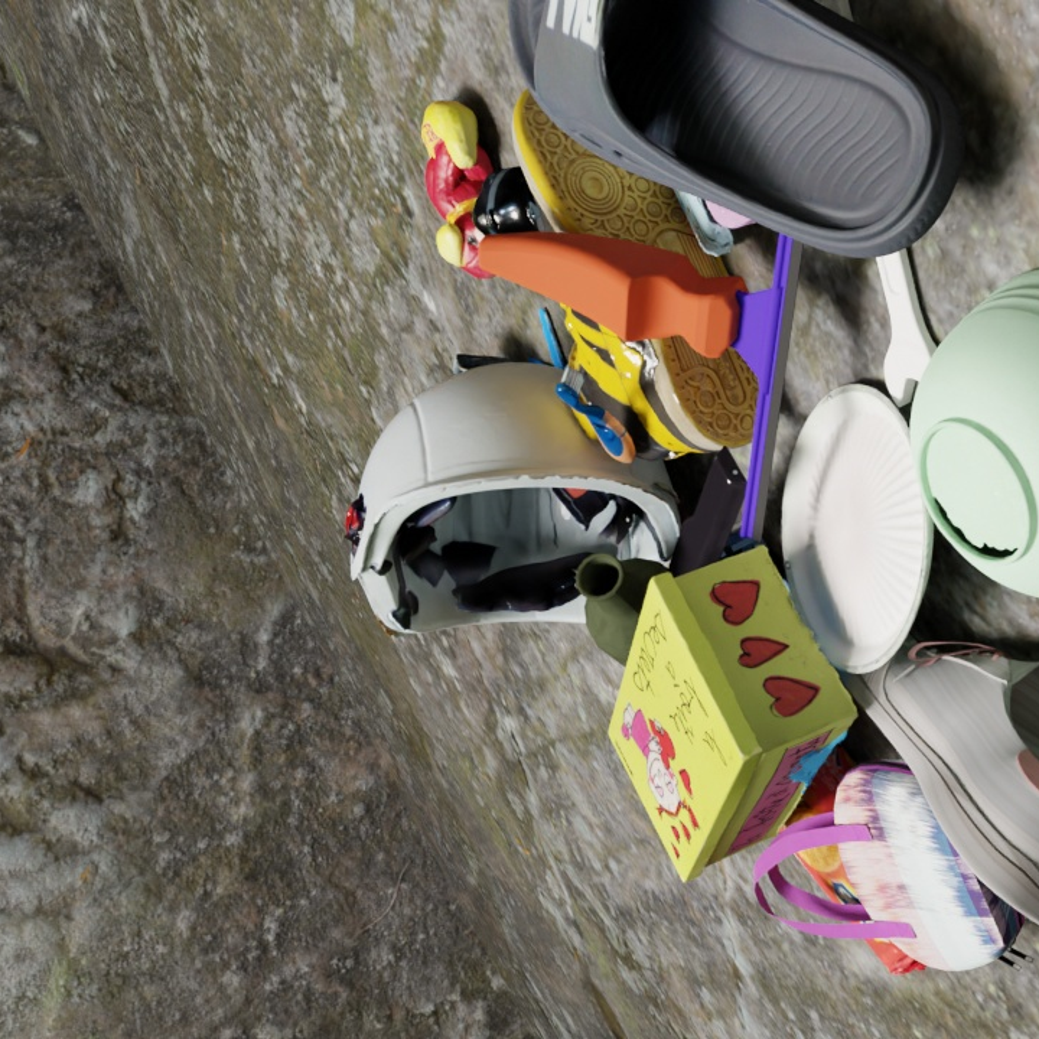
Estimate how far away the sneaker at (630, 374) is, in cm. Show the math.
Opposite edges: (520, 95), (744, 447)
Actual size parallel to the image plane ≈ 25.5 cm
Apparent size = sqrt((744 - 520)^2 + (447 - 95)^2) = 417 px
Focal length ≈ 1320 px
Distance from the camera = focal length * actual size / apparent size = 1320 * 25.5 / 417 = 80.7 cm
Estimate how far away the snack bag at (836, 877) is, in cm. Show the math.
Opposite edges: (833, 751), (907, 973)
Actual size parallel to the image plane ≈ 15.8 cm
Apparent size = sqrt((907 - 833)^2 + (973 - 751)^2) = 234 px
Distance from the camera = focal length * actual size / apparent size = 1320 * 15.8 / 234 = 89.1 cm
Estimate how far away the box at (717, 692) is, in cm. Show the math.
Opposite edges: (649, 581), (783, 822)
Actual size parallel to the image plane ≈ 16.7 cm
Apparent size = sqrt((783 - 649)^2 + (822 - 581)^2) = 276 px
Distance from the camera = focal length * actual size / apparent size = 1320 * 16.7 / 276 = 79.9 cm
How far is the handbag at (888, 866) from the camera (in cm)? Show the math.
Opposite edges: (846, 772), (990, 963)
Actual size parallel to the image plane ≈ 14.5 cm
Apparent size = sqrt((990 - 846)^2 + (963 - 772)^2) = 239 px
Distance from the camera = focal length * actual size / apparent size = 1320 * 14.5 / 239 = 80.1 cm
